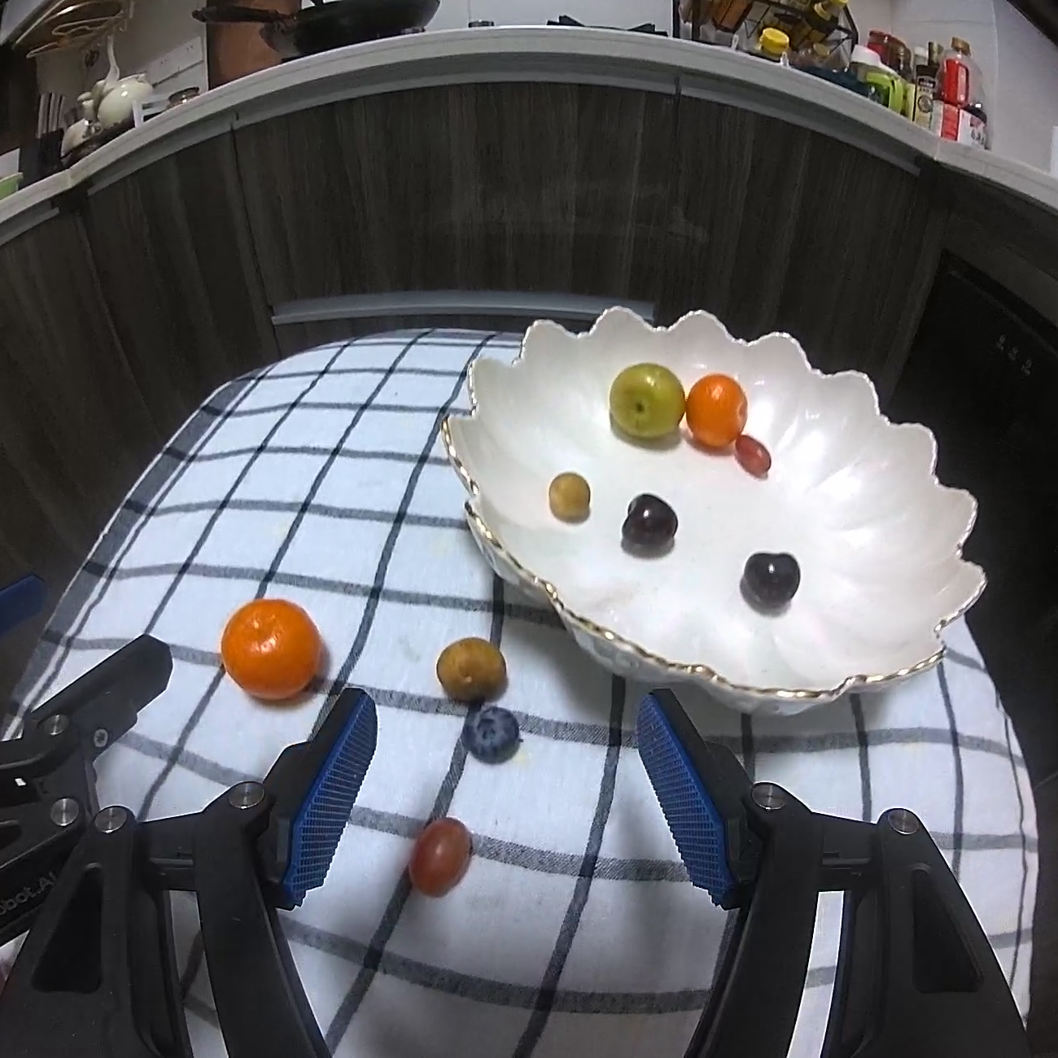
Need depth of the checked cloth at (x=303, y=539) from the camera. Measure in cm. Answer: 26.1 centimetres
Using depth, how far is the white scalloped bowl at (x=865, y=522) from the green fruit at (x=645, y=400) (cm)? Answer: 15.3 centimetres
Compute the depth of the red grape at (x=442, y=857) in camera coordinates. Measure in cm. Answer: 14.7 centimetres
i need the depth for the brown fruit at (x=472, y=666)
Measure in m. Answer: 0.190 metres
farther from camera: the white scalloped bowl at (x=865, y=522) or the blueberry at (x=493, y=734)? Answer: The white scalloped bowl
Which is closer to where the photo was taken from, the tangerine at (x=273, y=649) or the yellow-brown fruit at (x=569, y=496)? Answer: The tangerine
